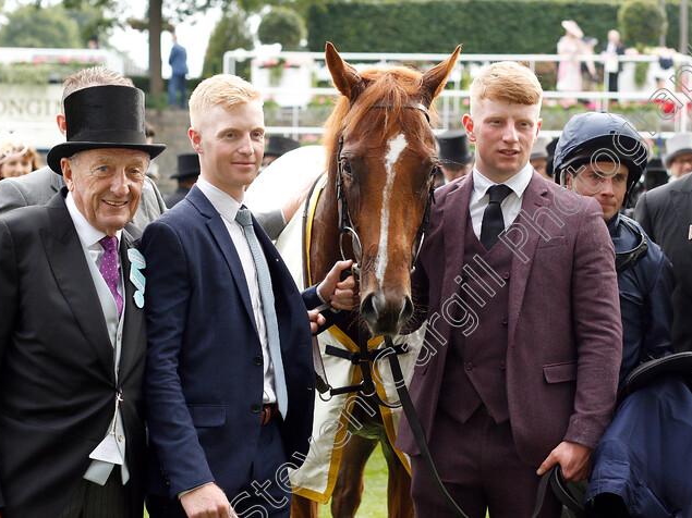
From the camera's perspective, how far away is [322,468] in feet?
11.8

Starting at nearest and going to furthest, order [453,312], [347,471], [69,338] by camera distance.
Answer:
[69,338]
[453,312]
[347,471]

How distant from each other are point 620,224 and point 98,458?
1.86 meters

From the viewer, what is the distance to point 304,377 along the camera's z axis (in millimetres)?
2793

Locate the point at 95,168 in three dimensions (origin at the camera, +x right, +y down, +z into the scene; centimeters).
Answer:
(-69, -25, 256)

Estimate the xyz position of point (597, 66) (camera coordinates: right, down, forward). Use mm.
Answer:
(4491, -3434, 16098)

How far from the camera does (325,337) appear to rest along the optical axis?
3.56 metres

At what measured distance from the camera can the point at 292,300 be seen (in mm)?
2810

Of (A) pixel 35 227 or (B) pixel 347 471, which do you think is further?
(B) pixel 347 471

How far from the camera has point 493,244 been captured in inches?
113

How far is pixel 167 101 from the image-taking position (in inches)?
768

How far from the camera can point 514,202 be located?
2913 mm

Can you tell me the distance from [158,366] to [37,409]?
0.32m

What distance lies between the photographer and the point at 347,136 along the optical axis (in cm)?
304

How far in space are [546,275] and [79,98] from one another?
1464 millimetres

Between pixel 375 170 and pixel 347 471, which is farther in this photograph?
pixel 347 471

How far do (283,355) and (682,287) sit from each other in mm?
1655

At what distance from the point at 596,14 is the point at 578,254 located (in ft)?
74.1

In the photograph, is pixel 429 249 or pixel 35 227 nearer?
pixel 35 227

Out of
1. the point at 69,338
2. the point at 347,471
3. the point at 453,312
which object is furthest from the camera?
the point at 347,471

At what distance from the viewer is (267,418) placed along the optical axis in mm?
2686

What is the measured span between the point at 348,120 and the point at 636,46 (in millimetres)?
17842

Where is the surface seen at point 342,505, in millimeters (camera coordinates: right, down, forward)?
(-16, 1225, 4537)
